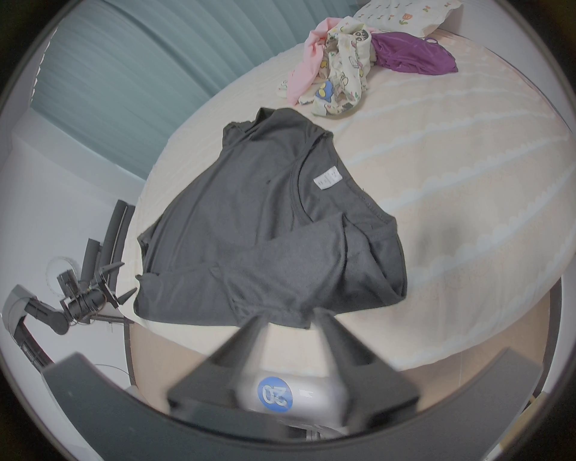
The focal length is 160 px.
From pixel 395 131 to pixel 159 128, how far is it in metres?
2.24

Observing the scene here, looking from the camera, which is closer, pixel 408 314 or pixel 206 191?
pixel 408 314

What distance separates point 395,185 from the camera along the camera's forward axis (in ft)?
0.49

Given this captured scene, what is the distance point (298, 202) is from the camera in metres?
0.20

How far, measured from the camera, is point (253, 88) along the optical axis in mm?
481

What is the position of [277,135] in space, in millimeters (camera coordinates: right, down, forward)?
(-19, -168, 250)

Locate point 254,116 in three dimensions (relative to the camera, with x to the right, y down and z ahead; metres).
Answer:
(-0.090, -0.302, 0.353)

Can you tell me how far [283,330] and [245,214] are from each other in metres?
0.17

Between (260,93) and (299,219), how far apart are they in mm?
510

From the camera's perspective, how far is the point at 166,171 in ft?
2.01

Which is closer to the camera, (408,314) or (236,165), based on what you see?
(408,314)

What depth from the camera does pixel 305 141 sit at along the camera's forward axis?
0.21 metres

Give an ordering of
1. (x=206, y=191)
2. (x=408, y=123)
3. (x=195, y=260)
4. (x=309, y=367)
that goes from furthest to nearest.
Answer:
(x=206, y=191) > (x=195, y=260) > (x=408, y=123) > (x=309, y=367)

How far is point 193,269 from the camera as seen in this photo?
0.25 meters

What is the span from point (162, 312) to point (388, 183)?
0.47m

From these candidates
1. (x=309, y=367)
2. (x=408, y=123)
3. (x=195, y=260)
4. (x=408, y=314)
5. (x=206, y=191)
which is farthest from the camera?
(x=206, y=191)

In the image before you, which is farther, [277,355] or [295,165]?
[295,165]

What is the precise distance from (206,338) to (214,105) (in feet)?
3.37

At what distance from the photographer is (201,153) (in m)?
0.44

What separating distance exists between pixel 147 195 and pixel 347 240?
1032 millimetres

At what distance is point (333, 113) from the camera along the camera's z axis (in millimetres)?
206

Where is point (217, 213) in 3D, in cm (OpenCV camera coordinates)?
(-12.9, -3.0, 26.6)

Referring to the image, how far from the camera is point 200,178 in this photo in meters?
0.34
